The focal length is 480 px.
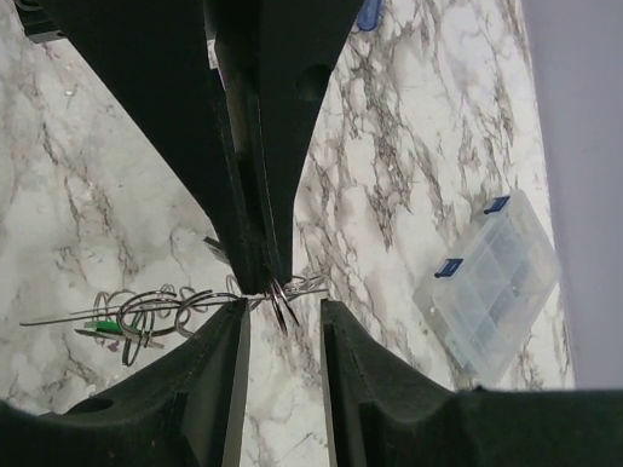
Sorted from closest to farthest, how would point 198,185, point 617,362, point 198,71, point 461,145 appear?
point 198,71 → point 198,185 → point 461,145 → point 617,362

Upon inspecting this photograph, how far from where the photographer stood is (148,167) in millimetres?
373

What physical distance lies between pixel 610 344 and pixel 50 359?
680 millimetres

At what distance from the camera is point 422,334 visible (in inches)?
20.51

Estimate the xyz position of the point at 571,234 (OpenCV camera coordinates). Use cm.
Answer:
(37.3, 0.1, 68.1)

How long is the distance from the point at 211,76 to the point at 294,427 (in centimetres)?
39.2

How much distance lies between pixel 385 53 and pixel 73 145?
0.344m

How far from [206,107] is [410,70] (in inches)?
19.90

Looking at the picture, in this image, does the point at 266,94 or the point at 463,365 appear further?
the point at 463,365

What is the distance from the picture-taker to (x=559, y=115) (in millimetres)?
680

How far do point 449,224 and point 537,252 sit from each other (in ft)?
0.408

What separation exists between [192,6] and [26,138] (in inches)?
12.58

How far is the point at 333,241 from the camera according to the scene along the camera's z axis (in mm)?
465

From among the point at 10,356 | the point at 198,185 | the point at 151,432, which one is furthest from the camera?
the point at 10,356

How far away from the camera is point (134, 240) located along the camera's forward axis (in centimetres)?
36.2

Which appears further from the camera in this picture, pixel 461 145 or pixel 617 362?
pixel 617 362

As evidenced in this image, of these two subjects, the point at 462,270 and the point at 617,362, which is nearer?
the point at 462,270

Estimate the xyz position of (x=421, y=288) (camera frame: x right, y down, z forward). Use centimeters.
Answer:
(12.2, 6.1, 52.6)

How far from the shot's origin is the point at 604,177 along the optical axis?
2.094 ft

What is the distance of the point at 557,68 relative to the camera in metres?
0.676

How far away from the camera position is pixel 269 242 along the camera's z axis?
13.5cm

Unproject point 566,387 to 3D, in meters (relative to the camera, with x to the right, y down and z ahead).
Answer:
(0.364, 0.220, 0.670)

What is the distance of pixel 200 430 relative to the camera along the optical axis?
0.247 feet
